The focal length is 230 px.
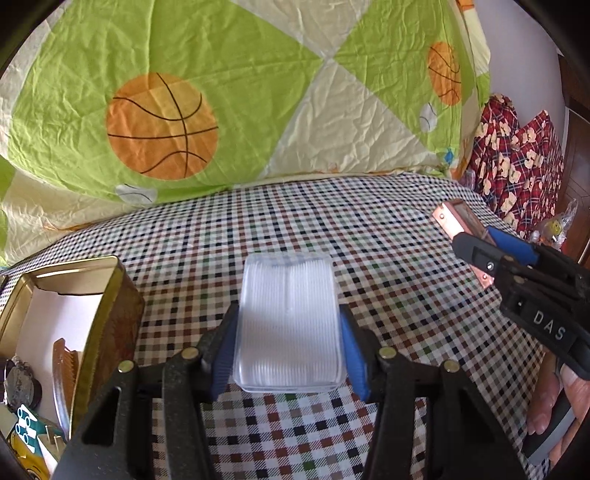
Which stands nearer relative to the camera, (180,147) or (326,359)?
(326,359)

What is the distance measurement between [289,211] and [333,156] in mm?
139

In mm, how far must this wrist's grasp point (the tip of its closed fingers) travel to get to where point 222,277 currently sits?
96

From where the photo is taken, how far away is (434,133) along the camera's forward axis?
36.2cm

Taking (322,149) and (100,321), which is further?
(322,149)

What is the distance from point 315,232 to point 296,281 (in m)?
0.147

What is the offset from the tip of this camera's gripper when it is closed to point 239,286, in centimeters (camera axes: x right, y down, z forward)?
(-4.3, -0.4, 6.6)

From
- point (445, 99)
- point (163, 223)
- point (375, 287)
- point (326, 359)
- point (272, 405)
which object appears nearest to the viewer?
point (326, 359)

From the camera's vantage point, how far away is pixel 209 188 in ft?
1.028

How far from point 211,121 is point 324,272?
24.8 cm

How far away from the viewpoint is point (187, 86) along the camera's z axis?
0.204 meters

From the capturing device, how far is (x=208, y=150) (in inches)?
10.56

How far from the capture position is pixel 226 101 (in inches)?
9.27

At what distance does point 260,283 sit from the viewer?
0.396ft

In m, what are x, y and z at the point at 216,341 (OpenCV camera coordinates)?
(-0.029, 0.035, 0.081)

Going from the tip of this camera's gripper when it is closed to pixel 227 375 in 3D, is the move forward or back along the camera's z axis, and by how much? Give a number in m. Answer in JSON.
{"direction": "back", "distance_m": 0.050}

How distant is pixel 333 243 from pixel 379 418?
205 millimetres

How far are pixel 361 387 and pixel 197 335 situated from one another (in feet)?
0.436

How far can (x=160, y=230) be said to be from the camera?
26.4 centimetres

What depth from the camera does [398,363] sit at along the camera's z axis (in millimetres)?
66

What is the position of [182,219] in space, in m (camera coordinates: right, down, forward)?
(-0.144, -0.045, 0.281)

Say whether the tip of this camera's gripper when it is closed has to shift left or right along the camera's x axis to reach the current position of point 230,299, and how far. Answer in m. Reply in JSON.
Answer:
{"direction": "left", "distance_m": 0.049}

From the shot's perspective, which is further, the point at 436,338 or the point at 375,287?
the point at 375,287

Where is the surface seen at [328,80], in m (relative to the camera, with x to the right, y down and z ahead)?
(0.058, -0.251, 0.256)

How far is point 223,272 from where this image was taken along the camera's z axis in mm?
210

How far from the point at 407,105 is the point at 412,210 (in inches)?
8.47

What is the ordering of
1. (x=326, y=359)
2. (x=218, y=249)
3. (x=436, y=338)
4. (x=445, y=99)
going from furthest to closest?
(x=445, y=99) > (x=218, y=249) > (x=436, y=338) > (x=326, y=359)
